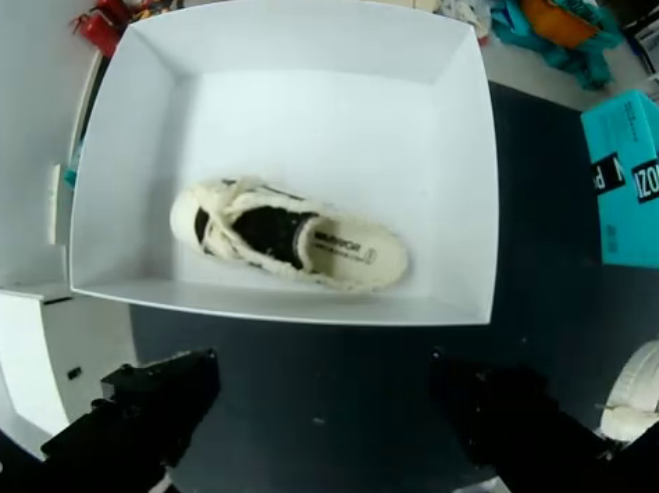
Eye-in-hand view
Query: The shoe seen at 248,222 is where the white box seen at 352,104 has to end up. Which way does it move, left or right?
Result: left
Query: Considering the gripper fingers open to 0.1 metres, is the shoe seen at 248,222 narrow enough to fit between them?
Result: yep
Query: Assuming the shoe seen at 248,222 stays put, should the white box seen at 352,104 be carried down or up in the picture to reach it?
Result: down
